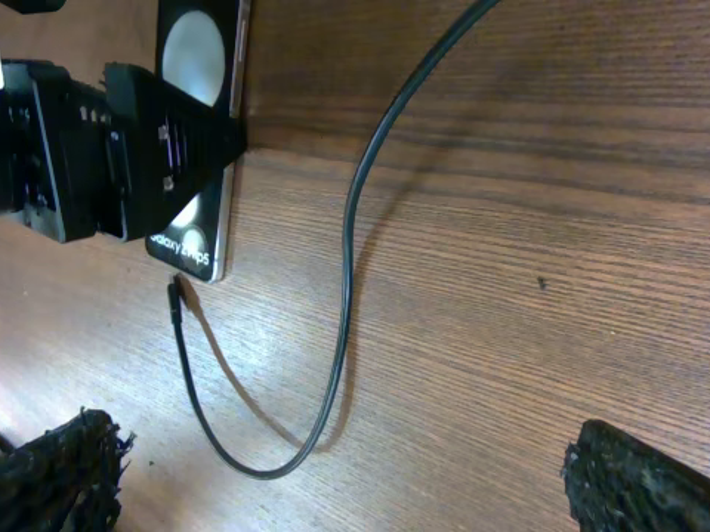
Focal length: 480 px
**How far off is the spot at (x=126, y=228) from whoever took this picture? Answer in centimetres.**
~19.2 centimeters.

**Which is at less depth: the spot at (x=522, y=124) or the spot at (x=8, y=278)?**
The spot at (x=522, y=124).

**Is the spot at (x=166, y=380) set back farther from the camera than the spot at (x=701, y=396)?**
Yep.

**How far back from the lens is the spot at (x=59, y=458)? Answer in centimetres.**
~7.6 centimeters.

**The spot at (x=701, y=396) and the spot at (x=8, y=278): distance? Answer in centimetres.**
~55.3 centimeters.

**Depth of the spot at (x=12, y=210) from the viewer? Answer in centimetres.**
~19.3 centimeters.

